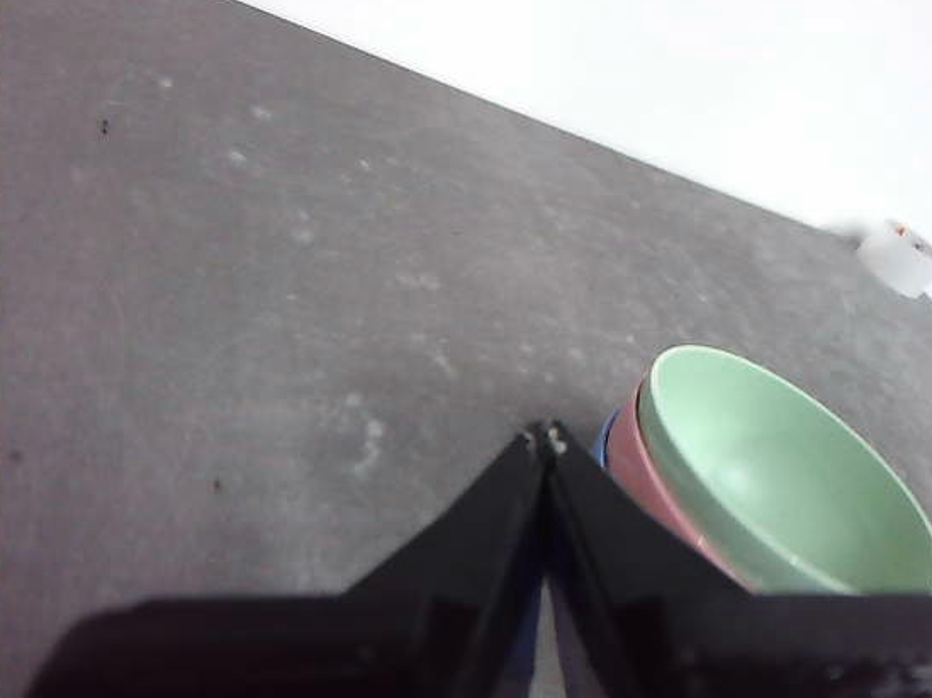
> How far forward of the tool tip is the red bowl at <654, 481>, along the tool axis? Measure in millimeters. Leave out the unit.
150
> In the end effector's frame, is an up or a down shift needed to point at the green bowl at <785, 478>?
down
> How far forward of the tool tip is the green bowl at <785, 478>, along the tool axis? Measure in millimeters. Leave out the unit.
241
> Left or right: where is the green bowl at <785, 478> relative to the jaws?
right
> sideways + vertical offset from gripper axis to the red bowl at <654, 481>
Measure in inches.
right by 1.8, down by 4.3
